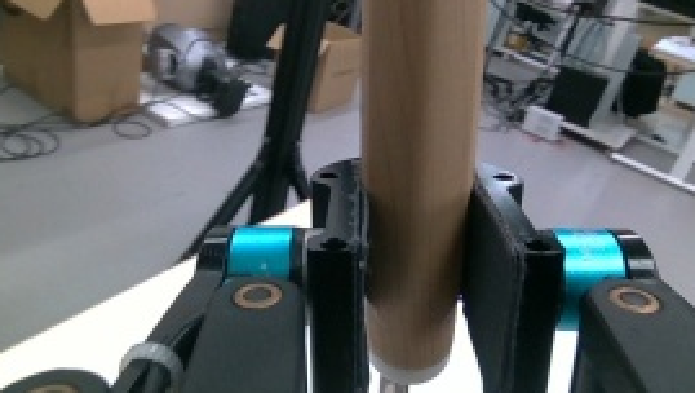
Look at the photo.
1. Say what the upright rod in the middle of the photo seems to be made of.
Light-brown wood
2. Guess how far the spot at (422, 104) is from the lens. Measure in inches. Answer in JSON.
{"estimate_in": 3.4}
3. Looking at this photo, what's the depth of the surface at (308, 3), in inches? Answer in JSON.
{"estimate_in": 54.3}
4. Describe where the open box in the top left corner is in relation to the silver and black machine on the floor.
The open box is to the left of the silver and black machine.
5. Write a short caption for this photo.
A black robotic gripper with teal accents holds an upright wooden rod in a cluttered workspace.
